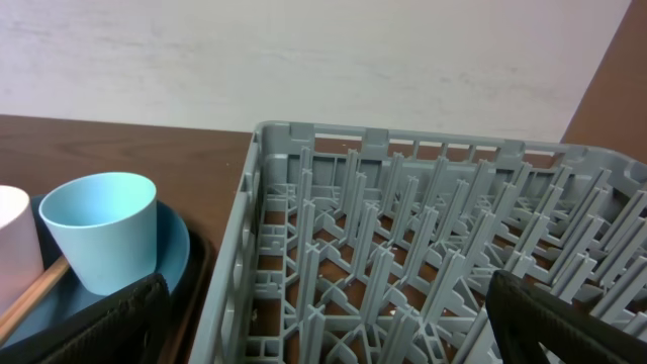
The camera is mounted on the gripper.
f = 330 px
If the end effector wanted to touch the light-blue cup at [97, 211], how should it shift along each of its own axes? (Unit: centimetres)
left 19.2 / down 6.8 / forward 16.9
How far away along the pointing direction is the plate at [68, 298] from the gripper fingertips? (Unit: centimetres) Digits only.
12.7
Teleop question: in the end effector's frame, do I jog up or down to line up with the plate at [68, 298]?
down
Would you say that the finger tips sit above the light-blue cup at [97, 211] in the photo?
no
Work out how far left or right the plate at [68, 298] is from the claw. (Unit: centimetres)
left 20.6
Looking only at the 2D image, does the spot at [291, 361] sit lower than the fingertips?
yes
